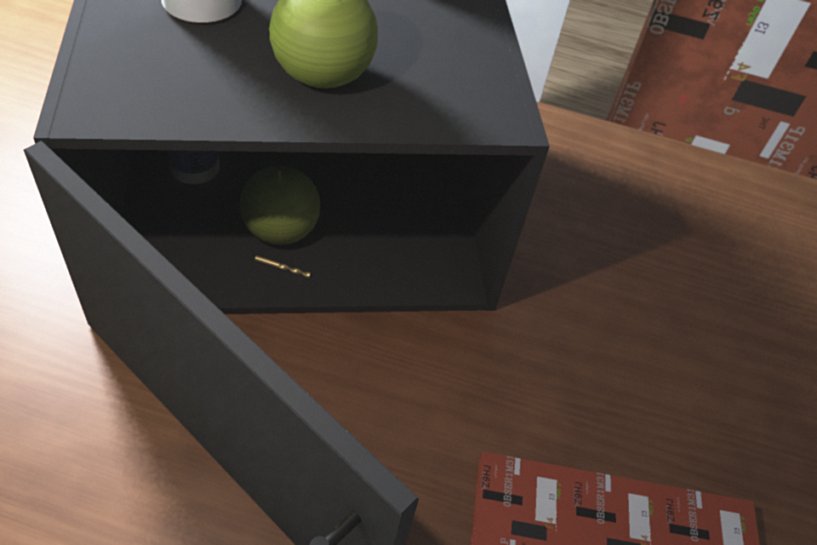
(1) How far away does point (x=599, y=513) sit from the point where this was shot? Tell me briefly.
Solution: Looks like 63.8cm.
(2) So how far away from us is point (x=61, y=21) in this picture? Tell me briefly.
Solution: Point (x=61, y=21) sits about 98.1cm away.
(3) Let me know the depth of point (x=599, y=469). Tell me briefly.
Solution: It's 67.6cm away.
(4) As seen in the photo, which lies farther from the camera: point (x=122, y=220) or point (x=636, y=501)? Tell me briefly.
Solution: The more distant is point (x=636, y=501).
(5) Distance of point (x=427, y=164) from the lens? Tell me briefly.
Solution: 87.6cm or so.
